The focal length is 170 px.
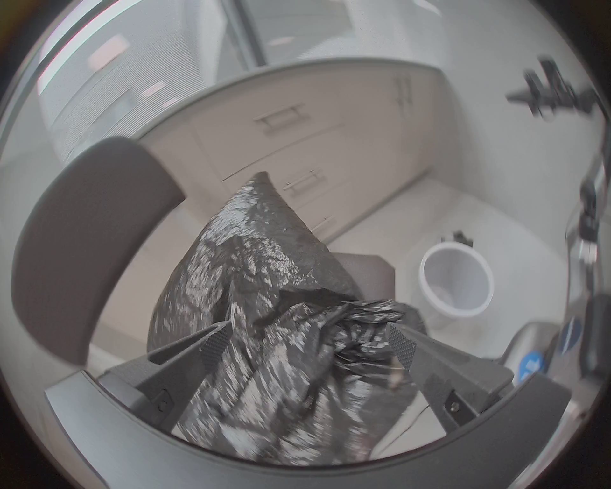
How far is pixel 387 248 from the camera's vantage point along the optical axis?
30.62 inches

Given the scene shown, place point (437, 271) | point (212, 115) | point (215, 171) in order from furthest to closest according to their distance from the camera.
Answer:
1. point (437, 271)
2. point (215, 171)
3. point (212, 115)

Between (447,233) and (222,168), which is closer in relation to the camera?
(222,168)

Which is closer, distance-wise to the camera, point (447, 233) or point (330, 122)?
point (330, 122)

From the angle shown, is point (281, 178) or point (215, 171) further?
point (281, 178)

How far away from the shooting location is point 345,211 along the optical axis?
0.78 m

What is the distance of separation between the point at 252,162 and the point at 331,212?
0.41 metres

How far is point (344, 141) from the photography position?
544 millimetres

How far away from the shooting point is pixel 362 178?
697 mm

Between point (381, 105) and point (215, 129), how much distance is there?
0.62 m

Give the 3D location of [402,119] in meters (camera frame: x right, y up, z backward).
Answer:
(0.457, 0.591, -0.587)

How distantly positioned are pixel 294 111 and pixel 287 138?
8.8 centimetres

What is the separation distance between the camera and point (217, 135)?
0.35m

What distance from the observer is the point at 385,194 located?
0.86 meters

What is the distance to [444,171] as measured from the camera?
0.87m

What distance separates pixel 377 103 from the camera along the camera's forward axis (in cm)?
49.1

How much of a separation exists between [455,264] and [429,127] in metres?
0.83

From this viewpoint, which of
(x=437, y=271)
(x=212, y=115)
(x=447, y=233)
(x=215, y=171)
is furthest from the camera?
(x=447, y=233)

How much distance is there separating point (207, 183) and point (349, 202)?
1.961 ft

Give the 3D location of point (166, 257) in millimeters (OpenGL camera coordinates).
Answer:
(-470, -40, -454)

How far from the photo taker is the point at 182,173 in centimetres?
35.9

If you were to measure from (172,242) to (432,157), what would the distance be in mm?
1500

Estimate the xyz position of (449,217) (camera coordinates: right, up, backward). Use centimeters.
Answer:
(84.3, 16.0, -76.7)
